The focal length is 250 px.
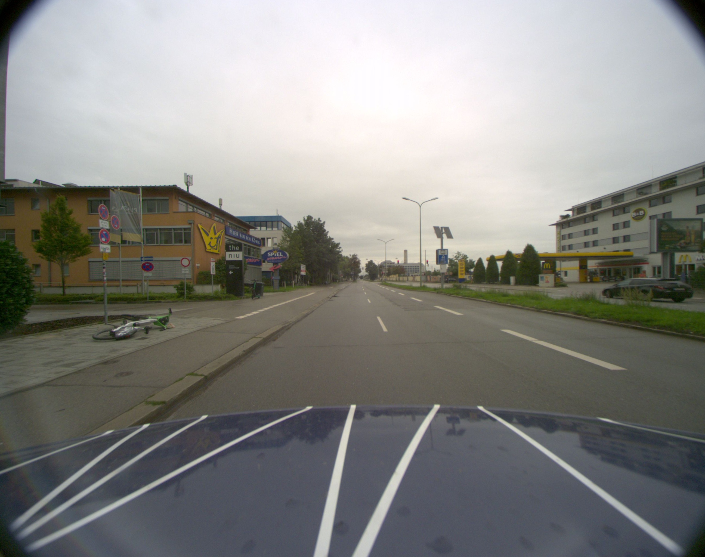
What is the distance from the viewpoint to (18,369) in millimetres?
4153

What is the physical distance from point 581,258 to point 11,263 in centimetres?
6931

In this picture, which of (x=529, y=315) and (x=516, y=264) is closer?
(x=529, y=315)

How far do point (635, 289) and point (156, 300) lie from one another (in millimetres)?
22301

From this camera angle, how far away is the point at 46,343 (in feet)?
18.1

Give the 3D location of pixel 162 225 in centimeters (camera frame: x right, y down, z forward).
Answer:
(-1840, -535, 2384)

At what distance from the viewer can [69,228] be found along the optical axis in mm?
15475

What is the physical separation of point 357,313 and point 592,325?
8.27 m

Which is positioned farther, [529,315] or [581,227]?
[581,227]

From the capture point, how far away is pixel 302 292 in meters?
25.6

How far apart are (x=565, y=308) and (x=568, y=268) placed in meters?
68.3

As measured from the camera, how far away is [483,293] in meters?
16.3

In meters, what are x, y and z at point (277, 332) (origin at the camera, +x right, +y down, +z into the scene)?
(-2.33, 1.55, 7.50)

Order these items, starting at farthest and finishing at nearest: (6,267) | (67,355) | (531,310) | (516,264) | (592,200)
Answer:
(592,200) > (516,264) > (531,310) > (6,267) > (67,355)

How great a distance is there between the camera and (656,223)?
20843mm

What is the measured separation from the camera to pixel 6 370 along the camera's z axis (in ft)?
13.5

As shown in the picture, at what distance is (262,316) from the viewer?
10.6 m

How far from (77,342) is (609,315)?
47.3 ft

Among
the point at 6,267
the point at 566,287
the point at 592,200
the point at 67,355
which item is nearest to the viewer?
the point at 67,355

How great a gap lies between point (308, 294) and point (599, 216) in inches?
2574

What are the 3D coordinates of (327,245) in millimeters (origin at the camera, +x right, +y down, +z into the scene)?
(-5106, -6880, 47585)

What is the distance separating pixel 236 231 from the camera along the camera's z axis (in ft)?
104

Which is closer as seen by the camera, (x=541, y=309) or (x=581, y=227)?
(x=541, y=309)
